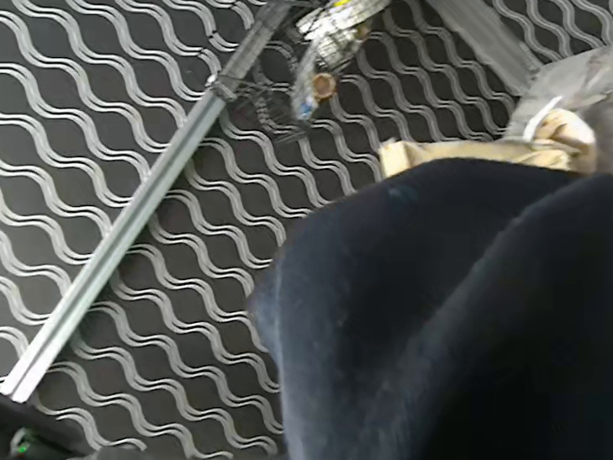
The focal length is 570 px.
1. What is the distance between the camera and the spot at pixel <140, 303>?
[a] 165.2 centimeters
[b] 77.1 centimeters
b
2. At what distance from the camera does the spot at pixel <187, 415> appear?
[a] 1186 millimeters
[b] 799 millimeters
b
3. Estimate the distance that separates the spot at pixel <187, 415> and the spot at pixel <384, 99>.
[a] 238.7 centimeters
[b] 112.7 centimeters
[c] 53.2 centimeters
c
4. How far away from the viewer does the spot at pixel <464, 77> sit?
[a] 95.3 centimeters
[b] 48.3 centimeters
a
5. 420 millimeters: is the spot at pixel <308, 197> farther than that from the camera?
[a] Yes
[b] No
a
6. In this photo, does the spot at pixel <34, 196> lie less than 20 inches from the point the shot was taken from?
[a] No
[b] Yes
a
